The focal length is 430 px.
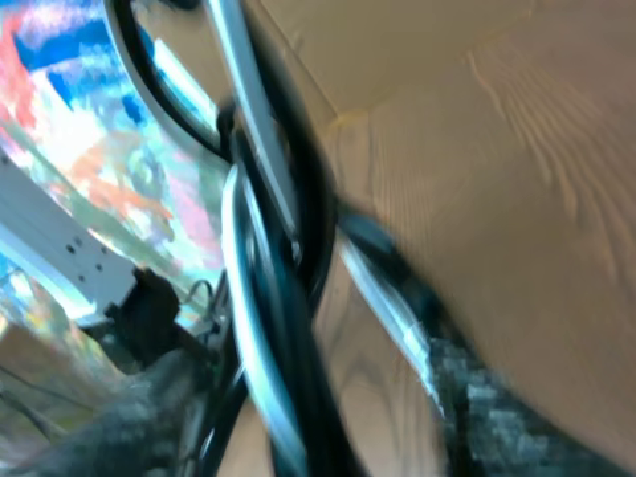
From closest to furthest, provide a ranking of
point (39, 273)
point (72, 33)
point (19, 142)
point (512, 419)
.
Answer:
1. point (512, 419)
2. point (39, 273)
3. point (72, 33)
4. point (19, 142)

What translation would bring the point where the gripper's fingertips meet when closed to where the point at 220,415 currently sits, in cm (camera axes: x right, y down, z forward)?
(-9.9, 15.3, 35.7)

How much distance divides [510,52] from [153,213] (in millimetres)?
867

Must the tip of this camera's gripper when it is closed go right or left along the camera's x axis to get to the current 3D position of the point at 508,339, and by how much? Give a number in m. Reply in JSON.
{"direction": "right", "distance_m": 0.150}

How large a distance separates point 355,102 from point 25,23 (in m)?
0.673

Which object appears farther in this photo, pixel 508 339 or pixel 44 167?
pixel 44 167

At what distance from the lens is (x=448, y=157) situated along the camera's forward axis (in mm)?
564

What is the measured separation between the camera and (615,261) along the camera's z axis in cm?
33.0

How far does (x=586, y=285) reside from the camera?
0.330m

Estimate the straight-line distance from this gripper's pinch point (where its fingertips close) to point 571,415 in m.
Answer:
0.255

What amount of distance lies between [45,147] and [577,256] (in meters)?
1.078

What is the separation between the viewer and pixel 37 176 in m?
1.030

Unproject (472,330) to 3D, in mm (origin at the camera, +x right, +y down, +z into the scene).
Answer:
(127, 76, 361)

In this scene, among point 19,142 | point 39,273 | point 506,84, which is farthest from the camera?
point 19,142

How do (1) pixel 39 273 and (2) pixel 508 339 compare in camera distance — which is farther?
(1) pixel 39 273

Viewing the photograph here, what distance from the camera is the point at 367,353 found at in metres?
0.410

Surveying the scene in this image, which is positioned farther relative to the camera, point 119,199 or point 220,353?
point 119,199

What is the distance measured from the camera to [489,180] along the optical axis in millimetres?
483

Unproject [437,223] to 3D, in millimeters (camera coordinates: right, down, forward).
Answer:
(133, -17, 483)

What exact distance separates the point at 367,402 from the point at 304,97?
658 mm

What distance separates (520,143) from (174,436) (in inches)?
20.08

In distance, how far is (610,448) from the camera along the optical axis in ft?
0.825

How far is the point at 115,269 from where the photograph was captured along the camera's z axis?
424 millimetres

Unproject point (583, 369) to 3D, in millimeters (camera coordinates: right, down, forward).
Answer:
(176, 87, 290)

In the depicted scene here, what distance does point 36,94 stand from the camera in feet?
2.961

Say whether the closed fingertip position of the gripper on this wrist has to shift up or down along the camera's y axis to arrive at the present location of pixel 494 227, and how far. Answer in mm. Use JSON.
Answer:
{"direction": "up", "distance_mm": 46}

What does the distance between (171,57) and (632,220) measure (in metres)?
0.818
